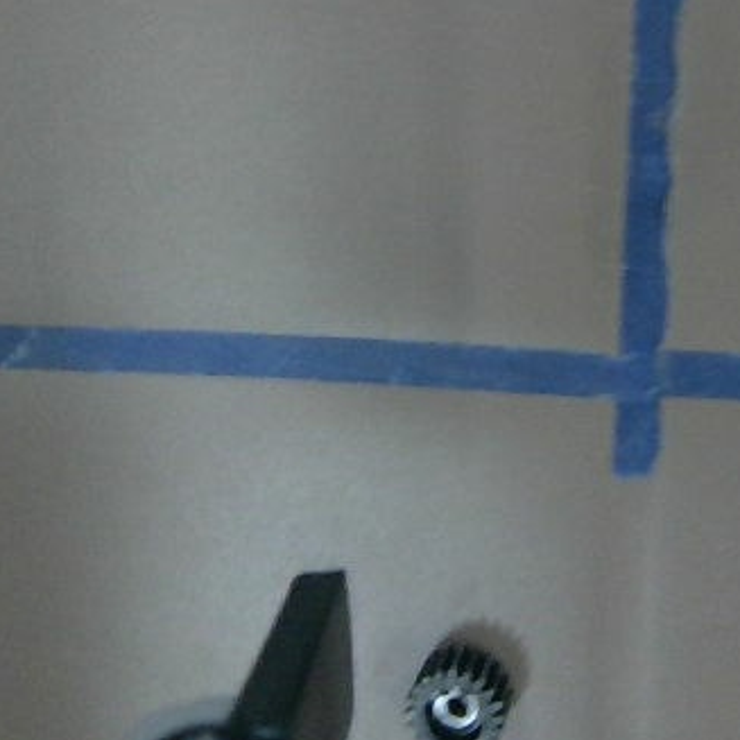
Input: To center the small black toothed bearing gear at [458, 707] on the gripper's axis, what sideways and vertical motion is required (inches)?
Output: left by 1.1 inches and down by 2.2 inches
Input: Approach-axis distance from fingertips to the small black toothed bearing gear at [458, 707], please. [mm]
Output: 68 millimeters
